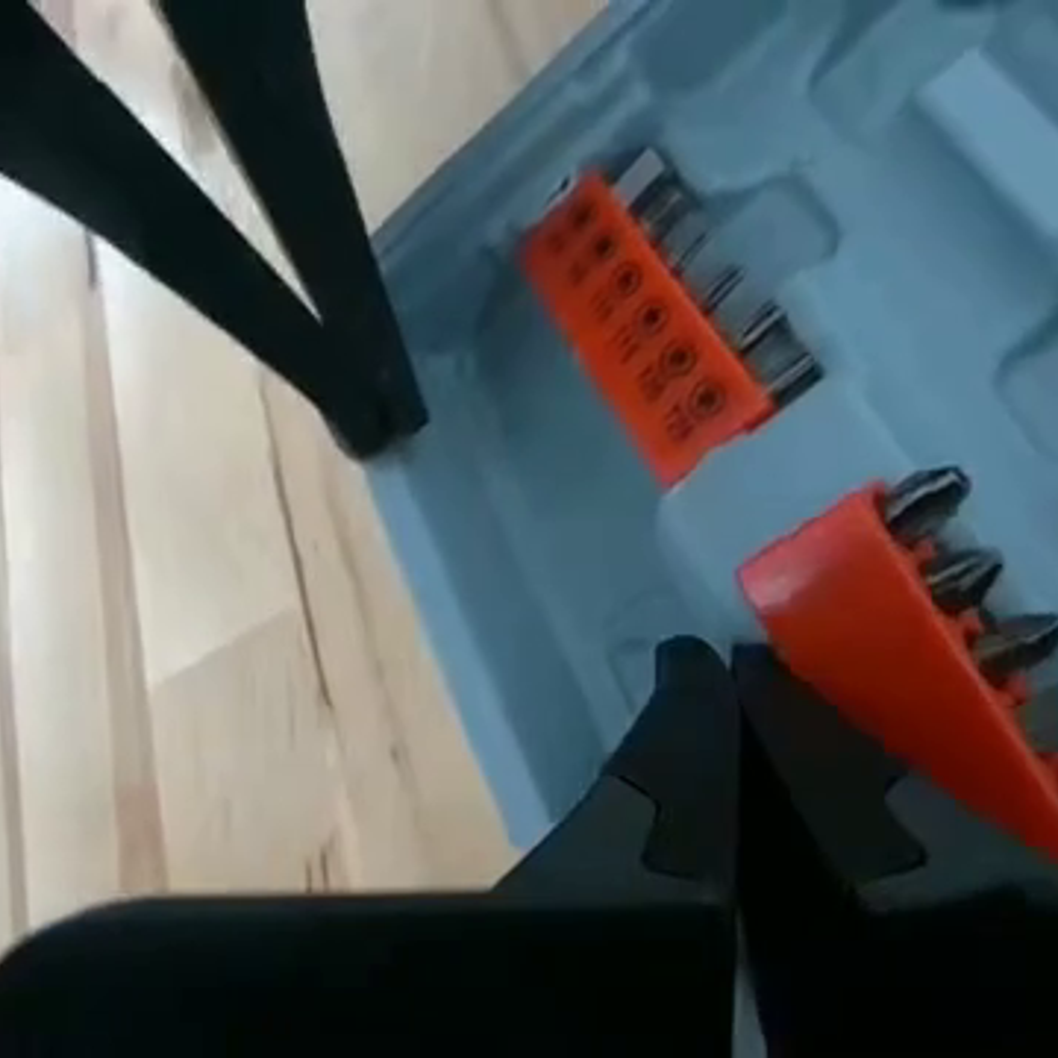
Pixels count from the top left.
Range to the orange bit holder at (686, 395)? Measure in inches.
5.0 in
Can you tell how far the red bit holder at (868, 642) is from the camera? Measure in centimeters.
10.0 cm
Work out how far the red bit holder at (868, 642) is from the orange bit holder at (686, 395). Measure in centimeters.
4.4 cm
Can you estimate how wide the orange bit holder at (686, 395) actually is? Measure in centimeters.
1.8 cm
